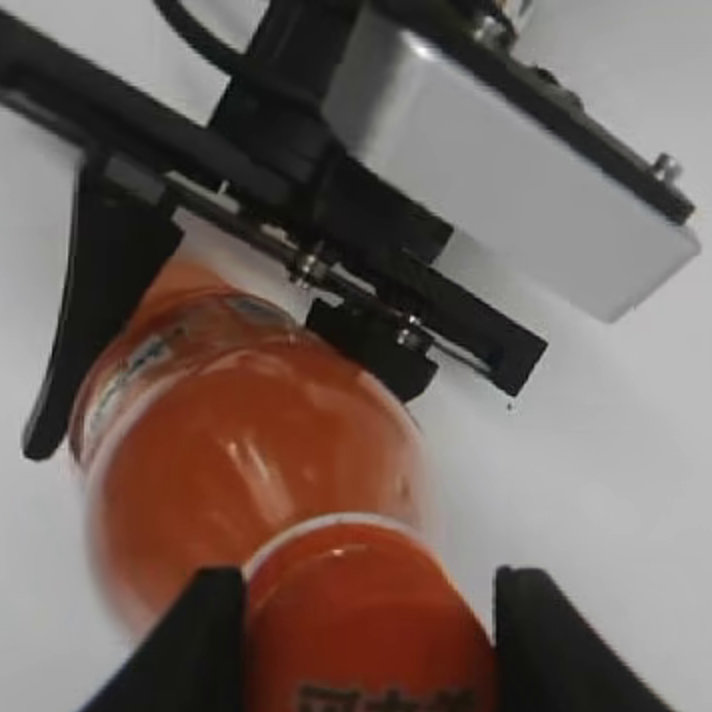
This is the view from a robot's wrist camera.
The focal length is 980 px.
Project the fingertip-to-bottle near (233, 445) vector onto the approach axis: how long is it in centimeters?

3.8 centimetres

Hey, is the hand aimed at the bottle near (233, 445) to within about 5 centimetres? Answer yes or no.

yes

Estimate how far from the lens the small round orange cap near (367, 655) is. (Unit: centimeters)

10.5 centimetres

How far sideways must you move the gripper to be aligned with the small round orange cap near (367, 655) in centimeters?

left by 0.1 centimetres

